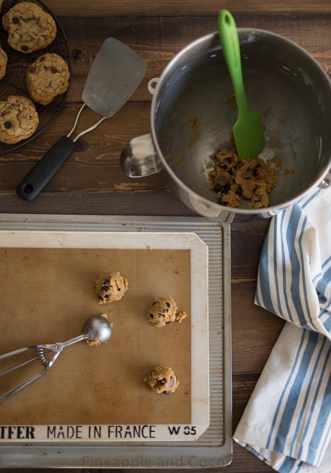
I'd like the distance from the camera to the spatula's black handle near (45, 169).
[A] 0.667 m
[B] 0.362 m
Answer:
[A] 0.667 m
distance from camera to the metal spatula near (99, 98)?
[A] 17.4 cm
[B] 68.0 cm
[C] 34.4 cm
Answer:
[B] 68.0 cm
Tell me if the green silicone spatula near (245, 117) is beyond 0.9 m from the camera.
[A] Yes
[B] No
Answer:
[B] No
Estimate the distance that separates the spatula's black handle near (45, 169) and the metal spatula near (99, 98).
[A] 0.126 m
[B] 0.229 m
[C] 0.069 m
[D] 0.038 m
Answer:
[A] 0.126 m
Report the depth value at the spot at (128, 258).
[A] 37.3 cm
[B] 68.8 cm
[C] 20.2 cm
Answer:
[B] 68.8 cm
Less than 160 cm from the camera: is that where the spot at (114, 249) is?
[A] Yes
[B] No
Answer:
[A] Yes
